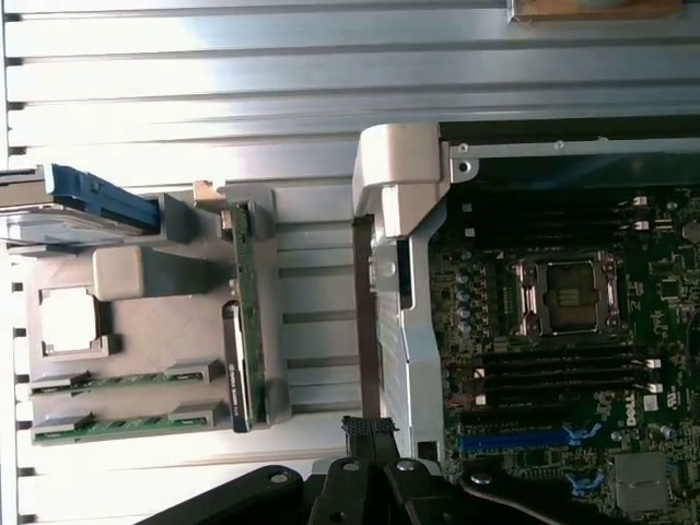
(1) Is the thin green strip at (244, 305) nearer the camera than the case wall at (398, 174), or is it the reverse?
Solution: case wall
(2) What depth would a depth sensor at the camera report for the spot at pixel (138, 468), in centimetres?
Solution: 37.0
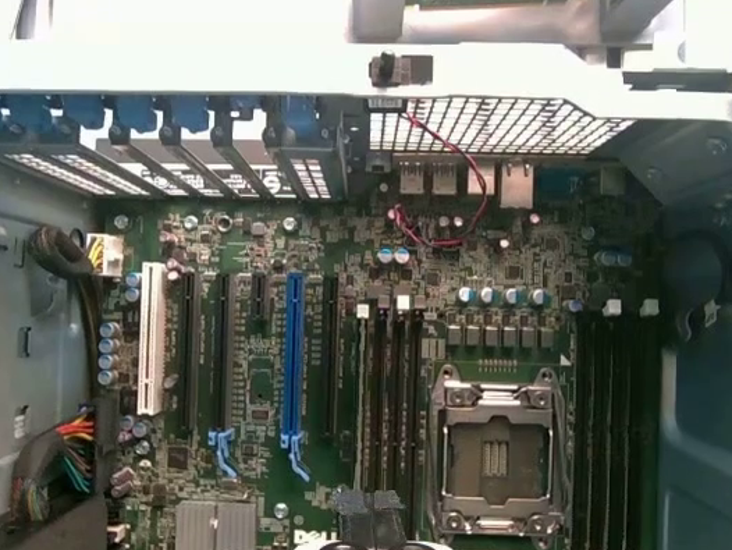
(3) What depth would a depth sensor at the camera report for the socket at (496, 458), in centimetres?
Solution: 30.9
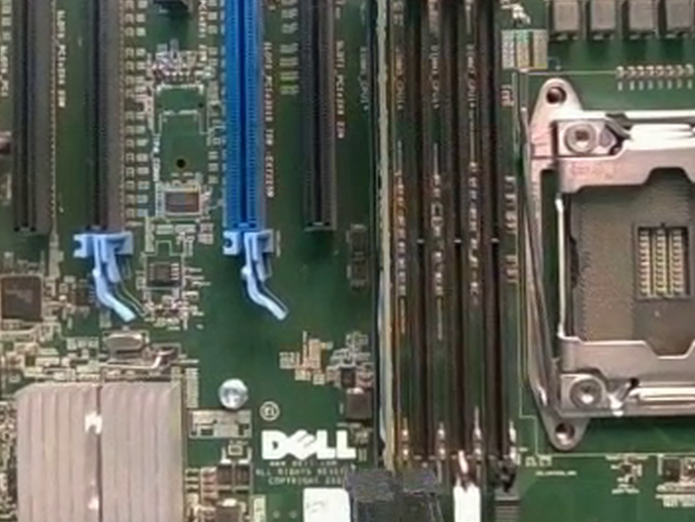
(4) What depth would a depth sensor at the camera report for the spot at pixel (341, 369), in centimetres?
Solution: 22.3
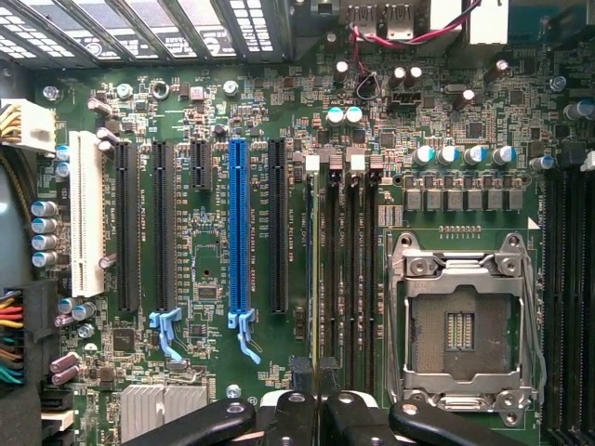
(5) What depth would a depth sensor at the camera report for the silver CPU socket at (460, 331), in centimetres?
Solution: 19.2
